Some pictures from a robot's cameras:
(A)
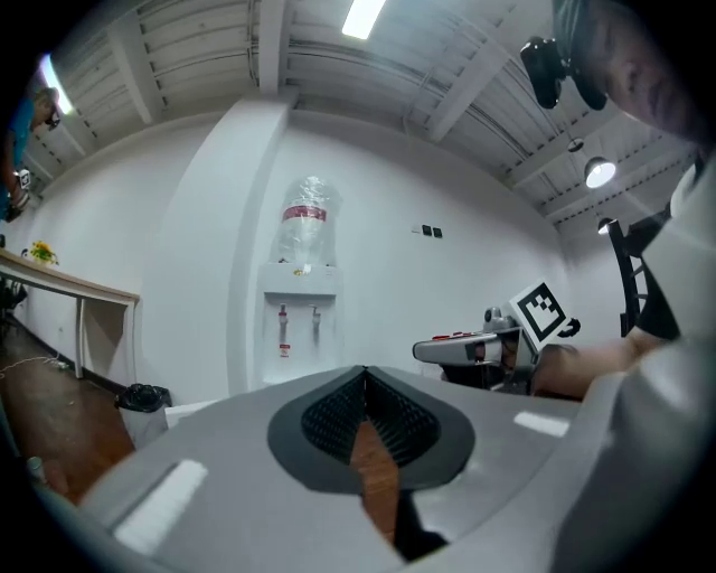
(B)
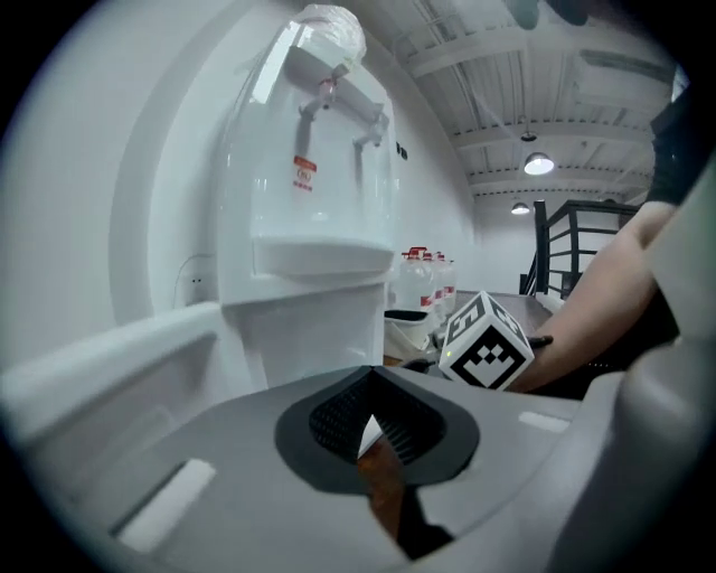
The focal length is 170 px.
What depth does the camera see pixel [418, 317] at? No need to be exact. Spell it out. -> Eighty-one centimetres
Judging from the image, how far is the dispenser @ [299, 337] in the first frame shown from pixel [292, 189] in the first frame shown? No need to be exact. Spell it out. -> Sixty-five centimetres
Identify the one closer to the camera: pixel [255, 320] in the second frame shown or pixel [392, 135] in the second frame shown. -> Pixel [255, 320] in the second frame shown
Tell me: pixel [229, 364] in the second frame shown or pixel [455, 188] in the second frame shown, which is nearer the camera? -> Pixel [229, 364] in the second frame shown
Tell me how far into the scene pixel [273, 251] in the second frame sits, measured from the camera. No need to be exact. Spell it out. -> Fourteen centimetres
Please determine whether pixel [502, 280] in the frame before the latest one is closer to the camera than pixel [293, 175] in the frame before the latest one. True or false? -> False
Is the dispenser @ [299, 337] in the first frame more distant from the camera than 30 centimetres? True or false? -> True
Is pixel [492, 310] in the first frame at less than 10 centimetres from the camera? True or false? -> False
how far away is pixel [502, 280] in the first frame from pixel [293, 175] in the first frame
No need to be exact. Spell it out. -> Two hundred thirty-eight centimetres
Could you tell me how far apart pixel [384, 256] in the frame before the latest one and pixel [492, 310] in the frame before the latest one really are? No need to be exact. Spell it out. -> One hundred four centimetres
